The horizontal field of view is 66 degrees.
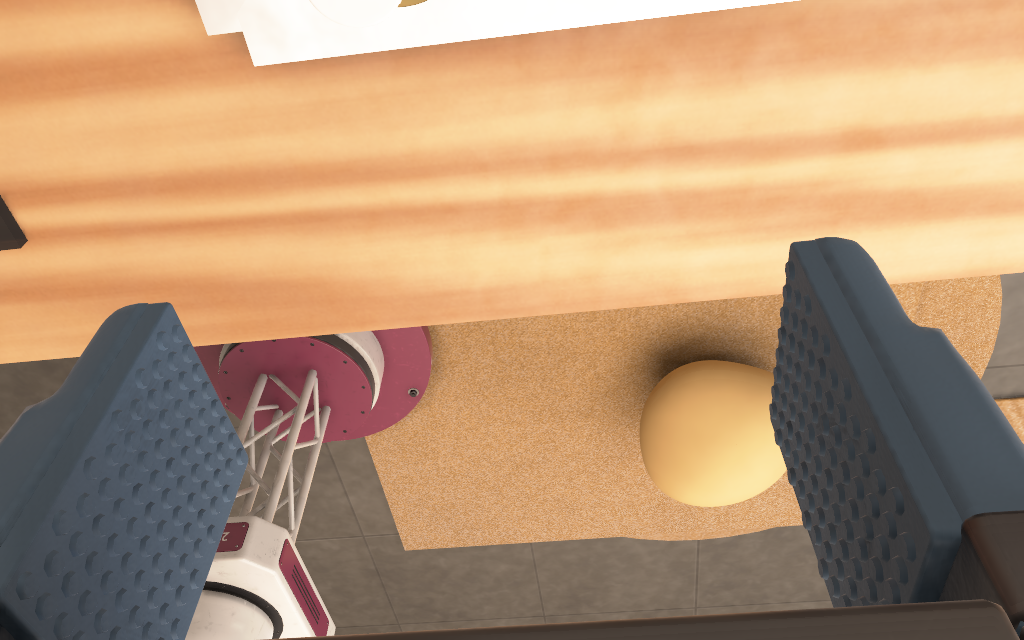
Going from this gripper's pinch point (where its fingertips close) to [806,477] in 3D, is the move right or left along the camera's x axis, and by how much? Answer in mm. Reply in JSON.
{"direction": "right", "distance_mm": 48}

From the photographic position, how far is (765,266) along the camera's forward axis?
0.560 metres

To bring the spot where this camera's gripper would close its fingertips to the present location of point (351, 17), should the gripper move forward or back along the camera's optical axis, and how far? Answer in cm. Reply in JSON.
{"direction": "forward", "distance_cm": 10.7}

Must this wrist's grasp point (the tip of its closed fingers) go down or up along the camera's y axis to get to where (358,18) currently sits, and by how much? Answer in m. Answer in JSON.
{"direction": "up", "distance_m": 0.099}

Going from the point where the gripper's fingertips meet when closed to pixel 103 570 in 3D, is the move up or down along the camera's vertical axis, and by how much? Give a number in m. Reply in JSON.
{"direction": "down", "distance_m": 0.025}

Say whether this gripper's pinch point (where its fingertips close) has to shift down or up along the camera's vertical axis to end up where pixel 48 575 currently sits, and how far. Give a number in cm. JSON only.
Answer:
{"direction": "down", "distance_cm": 2.3}

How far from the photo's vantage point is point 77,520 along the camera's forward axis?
0.097m

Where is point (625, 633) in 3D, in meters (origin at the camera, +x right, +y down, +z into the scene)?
(0.009, 0.025, 0.063)

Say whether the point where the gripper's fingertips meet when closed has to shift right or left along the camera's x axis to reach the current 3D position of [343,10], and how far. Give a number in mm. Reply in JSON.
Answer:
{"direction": "left", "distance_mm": 47}

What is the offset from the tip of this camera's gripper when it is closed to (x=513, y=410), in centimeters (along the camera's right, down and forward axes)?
(0.8, 21.5, 178.8)

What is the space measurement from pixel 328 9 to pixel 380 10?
0.052 feet

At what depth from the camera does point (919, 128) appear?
49.2 cm

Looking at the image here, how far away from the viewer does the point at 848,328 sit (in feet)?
0.324

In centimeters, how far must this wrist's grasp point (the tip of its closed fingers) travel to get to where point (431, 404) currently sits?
180.1

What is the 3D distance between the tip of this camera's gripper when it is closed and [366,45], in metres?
0.355

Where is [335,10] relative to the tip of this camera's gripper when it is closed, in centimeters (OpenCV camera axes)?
(-4.9, -10.1, 10.5)

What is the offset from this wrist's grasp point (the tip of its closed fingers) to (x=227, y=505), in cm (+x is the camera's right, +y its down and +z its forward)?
(-4.5, 2.5, 0.5)

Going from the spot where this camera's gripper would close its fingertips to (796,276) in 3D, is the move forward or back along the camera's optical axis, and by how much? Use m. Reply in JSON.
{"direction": "back", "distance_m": 0.018}
